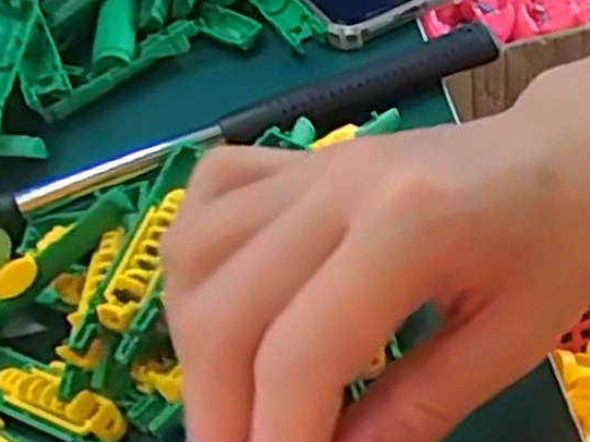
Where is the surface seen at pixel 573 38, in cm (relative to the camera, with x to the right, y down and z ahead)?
(27.1, -17.9, 79.4)

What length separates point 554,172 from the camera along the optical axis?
195mm

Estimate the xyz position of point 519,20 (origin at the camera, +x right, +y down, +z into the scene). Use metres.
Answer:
(0.298, -0.268, 1.092)

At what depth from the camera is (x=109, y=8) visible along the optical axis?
16.67 inches

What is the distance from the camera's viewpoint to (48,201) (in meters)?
0.35

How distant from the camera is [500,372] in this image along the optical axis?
193 mm

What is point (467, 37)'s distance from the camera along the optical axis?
374 millimetres

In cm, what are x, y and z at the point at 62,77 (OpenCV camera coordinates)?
(-9.7, -6.3, 39.1)

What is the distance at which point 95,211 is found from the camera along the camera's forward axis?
30.7cm

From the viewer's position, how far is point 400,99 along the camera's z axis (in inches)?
14.67

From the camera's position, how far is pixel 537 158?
19.5cm

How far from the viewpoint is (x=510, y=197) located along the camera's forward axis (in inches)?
7.20
